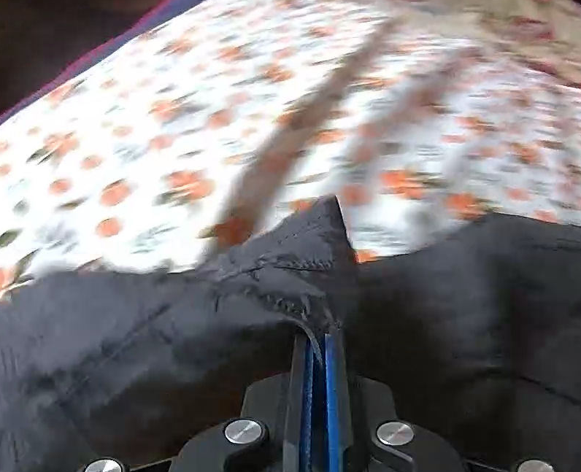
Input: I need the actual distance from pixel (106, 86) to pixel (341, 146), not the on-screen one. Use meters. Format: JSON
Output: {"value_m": 0.281}
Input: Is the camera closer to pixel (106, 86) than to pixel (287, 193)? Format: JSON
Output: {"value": false}
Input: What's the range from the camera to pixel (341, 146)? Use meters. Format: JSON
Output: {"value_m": 0.415}
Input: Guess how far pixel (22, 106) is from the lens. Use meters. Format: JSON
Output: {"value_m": 0.434}
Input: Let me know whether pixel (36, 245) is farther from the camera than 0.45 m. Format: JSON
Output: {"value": false}
